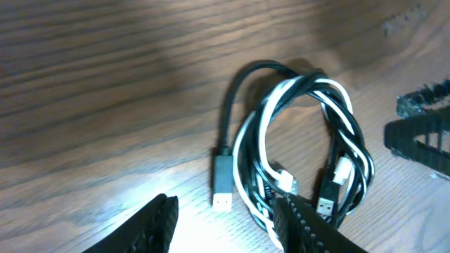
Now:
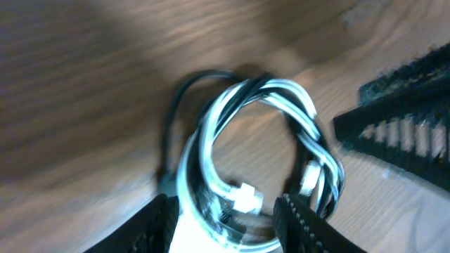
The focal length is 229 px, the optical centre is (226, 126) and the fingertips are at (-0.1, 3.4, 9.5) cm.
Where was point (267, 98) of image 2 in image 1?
[316, 91]
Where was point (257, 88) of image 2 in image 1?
[312, 81]
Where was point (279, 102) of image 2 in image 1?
[325, 97]
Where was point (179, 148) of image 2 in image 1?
[236, 127]
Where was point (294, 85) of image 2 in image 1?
[337, 84]
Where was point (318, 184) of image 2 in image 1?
[350, 175]
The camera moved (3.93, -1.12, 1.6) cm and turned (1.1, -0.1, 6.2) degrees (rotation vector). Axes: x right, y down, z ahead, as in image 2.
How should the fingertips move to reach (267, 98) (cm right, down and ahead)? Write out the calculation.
Same point in image 1: (316, 91)
Lens distortion: small
Without the rotation = (316, 91) rotated by (-1.1, 0.1, -6.2) degrees = (312, 86)
Disparity in x = 312 − 267 = 45 px
Pixels from centre = 312 − 226 = 86 px
Depth = (focal length × move right − pixels from centre × move ahead) / disparity = (229 × 3.93 − 86 × 1.6) / 45 = (899.97 − 137.6) / 45 = 762.37 / 45 = 16.9 cm
Right of the camera = (x − centre x) × depth / focal length = (267 − 226) × 16.9 / 229 = 3.0 cm
Down from the camera = (y − centre y) × depth / focal length = (98 − 126) × 16.9 / 229 = -2.1 cm
From the fingertips = (right, down, depth) − fingertips = (3.0, -2.1, 16.9) − (-0.1, 3.4, 9.5) = (3.1, -5.5, 7.4) cm
Would closing now pinch that exact spot? no
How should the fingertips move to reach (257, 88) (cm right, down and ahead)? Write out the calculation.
Same point in image 1: (312, 81)
Lens distortion: small
Without the rotation = (312, 81) rotated by (-1.1, 0.1, -6.2) degrees = (307, 77)
Disparity in x = 307 − 257 = 50 px
Pixels from centre = 307 − 226 = 81 px
Depth = (focal length × move right − pixels from centre × move ahead) / disparity = (229 × 3.93 − 81 × 1.6) / 50 = (899.97 − 129.6) / 50 = 770.37 / 50 = 15.4 cm
Right of the camera = (x − centre x) × depth / focal length = (257 − 226) × 15.4 / 229 = 2.1 cm
Down from the camera = (y − centre y) × depth / focal length = (88 − 126) × 15.4 / 229 = -2.6 cm
From the fingertips = (right, down, depth) − fingertips = (2.1, -2.6, 15.4) − (-0.1, 3.4, 9.5) = (2.2, -6.0, 5.9) cm
Would closing now pinch that exact spot? no
